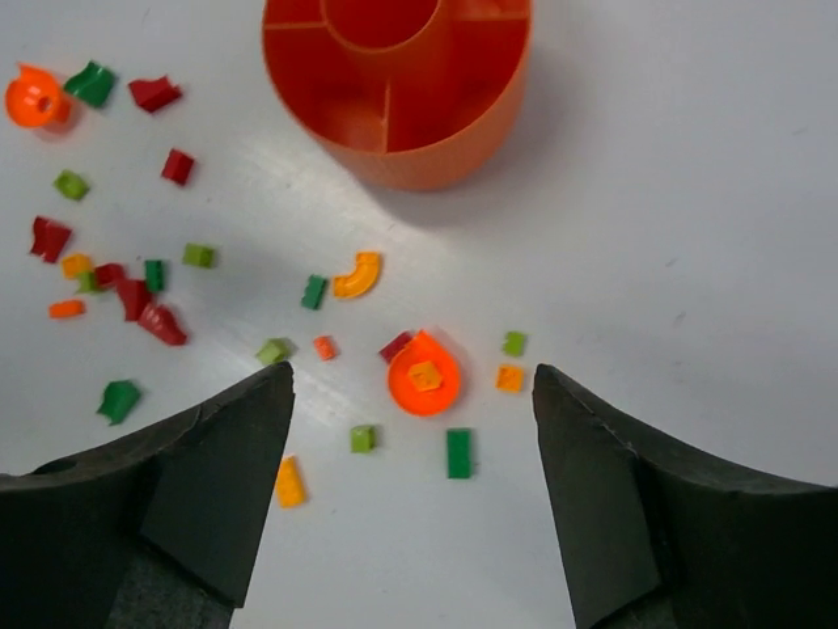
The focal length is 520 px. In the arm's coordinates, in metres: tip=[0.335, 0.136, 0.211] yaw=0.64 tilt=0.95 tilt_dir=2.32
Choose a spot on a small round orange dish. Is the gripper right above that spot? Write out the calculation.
Small round orange dish: at (426, 402)
Going straight down, the gripper lands at: (472, 358)
Gap right in the image ≈ -0.029 m
Gap up in the image ≈ -0.029 m
Image right, in the arm's axes = (cos(yaw), sin(yaw)) = (cos(0.64), sin(0.64)) = (0.802, 0.597)
Image up, in the arm's axes = (-sin(yaw), cos(yaw)) = (-0.597, 0.802)
Move = gap right × image right + gap up × image up = -0.029 × (0.802, 0.597) + (-0.029) × (-0.597, 0.802) = (-0.006, -0.041) m
Target = tip + move = (0.335, 0.136) + (-0.006, -0.041) = (0.329, 0.095) m
Length of the move = √((-0.006)² + (-0.041)²) = 0.041 m
Lined up (within 0.02 m)? 0.041 ≥ 0.02, so no
